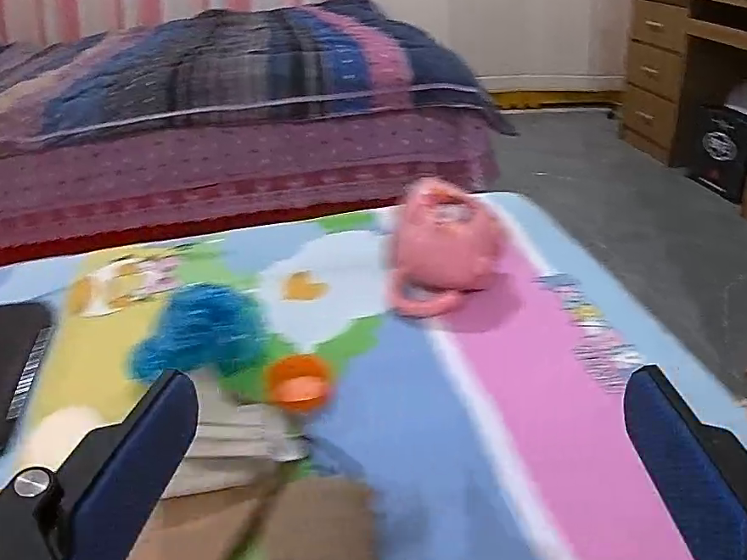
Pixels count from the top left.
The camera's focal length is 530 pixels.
**Picture this frame reflected across its vertical center line. On which side of the pink toy, left or right, does the orange cap at (300,378) land?**
right

**If motion from the pink toy's position to the orange cap at (300,378)'s position continued one more equal step, would it end up to the right or left of the orange cap at (300,378)?**
left

